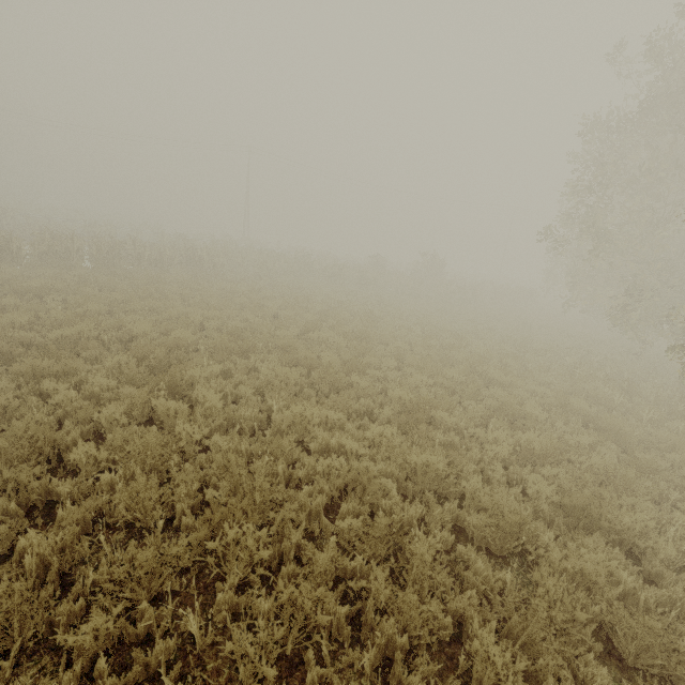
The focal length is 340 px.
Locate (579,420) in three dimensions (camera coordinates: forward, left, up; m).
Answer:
(8.69, -6.01, -1.97)

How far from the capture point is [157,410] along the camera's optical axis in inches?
232

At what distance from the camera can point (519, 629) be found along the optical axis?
342 centimetres

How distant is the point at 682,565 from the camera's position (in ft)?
16.3

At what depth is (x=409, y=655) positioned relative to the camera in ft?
10.9

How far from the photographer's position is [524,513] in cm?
499

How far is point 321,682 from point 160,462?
10.6ft

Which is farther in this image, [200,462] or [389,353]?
[389,353]

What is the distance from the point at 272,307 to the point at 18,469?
1035 cm

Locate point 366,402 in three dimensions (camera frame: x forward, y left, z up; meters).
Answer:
(7.65, -0.54, -1.35)

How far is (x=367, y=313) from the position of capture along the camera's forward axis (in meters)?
17.3

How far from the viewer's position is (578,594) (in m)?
3.88

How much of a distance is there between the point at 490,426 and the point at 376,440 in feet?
9.18

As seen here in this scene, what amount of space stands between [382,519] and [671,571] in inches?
172

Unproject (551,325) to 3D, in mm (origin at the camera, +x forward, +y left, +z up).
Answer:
(22359, -13660, 1083)

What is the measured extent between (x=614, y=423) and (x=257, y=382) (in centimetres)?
849

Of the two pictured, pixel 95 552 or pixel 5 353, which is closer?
pixel 95 552

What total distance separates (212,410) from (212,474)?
156 cm

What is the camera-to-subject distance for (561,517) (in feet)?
16.9

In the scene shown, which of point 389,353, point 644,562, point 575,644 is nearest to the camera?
point 575,644

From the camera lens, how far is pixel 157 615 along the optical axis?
3.20 m

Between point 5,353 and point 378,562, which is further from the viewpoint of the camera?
point 5,353

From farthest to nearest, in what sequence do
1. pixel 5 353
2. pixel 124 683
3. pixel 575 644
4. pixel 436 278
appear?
pixel 436 278
pixel 5 353
pixel 575 644
pixel 124 683
